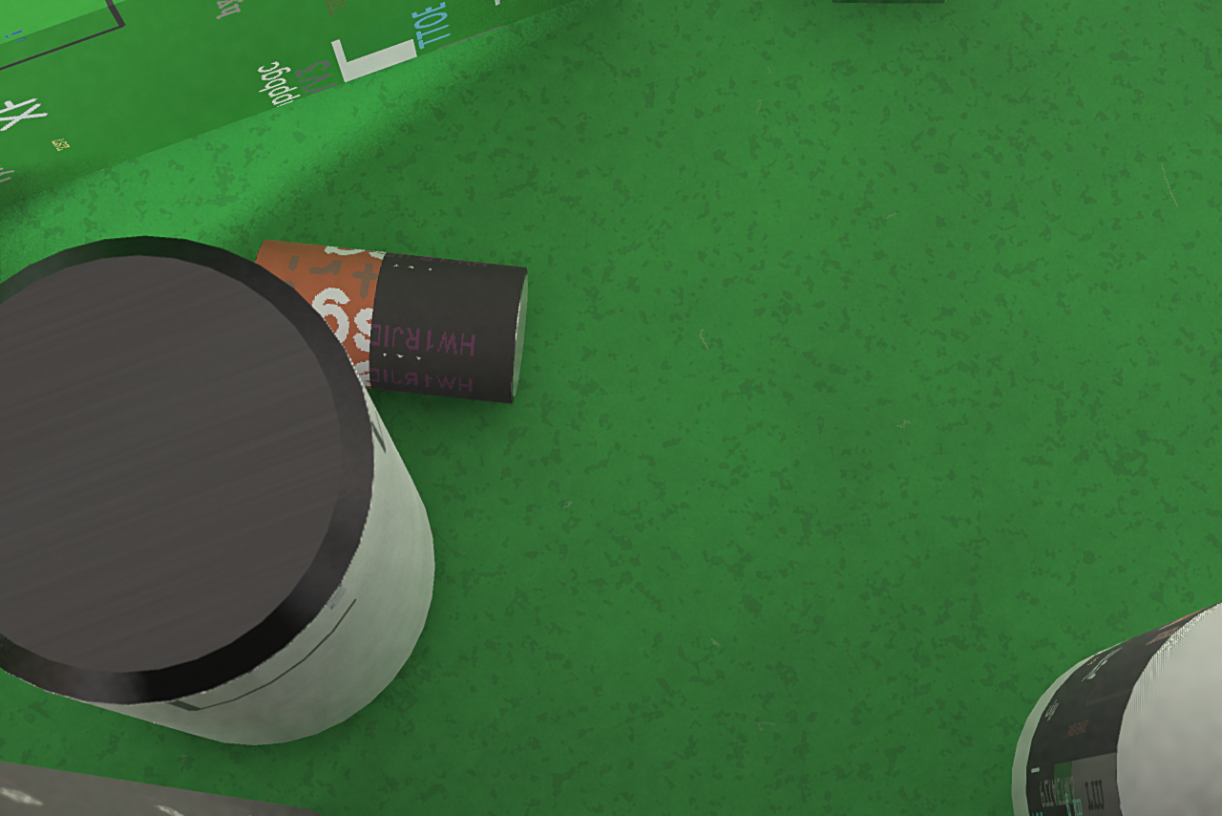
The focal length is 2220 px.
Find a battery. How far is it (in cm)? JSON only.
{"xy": [414, 316], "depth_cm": 40.8}
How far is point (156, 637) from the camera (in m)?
0.30
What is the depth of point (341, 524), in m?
0.30
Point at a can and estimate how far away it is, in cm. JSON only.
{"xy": [198, 497], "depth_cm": 30.4}
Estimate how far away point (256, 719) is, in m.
0.36
